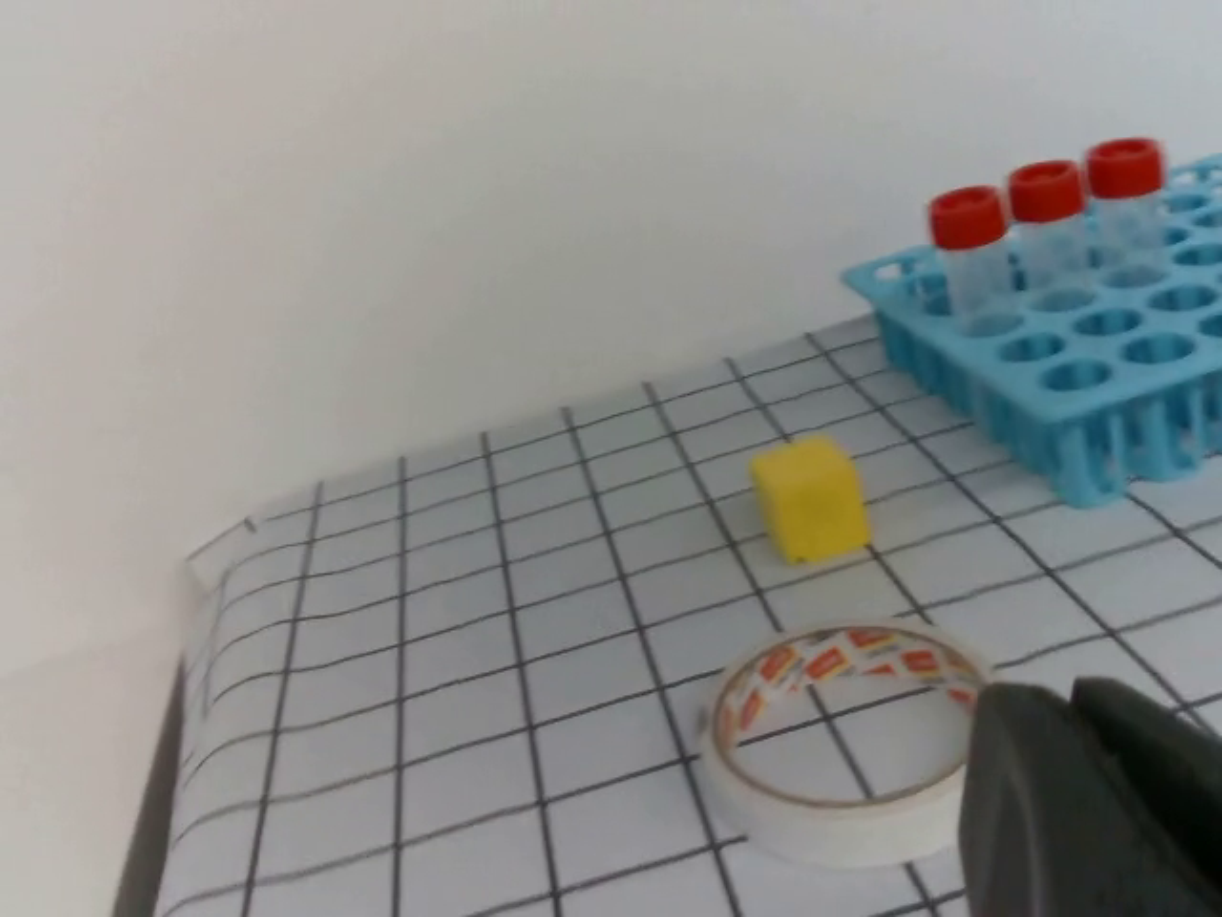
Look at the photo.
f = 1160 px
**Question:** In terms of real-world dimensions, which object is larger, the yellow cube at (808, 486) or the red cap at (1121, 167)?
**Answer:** The yellow cube

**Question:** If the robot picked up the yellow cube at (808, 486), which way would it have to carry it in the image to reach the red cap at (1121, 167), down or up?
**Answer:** Up

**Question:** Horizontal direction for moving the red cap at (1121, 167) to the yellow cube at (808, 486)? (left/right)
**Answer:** Left

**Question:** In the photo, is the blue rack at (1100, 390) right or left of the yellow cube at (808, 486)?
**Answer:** Right

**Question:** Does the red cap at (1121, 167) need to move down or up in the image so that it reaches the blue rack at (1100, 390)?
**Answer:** Down

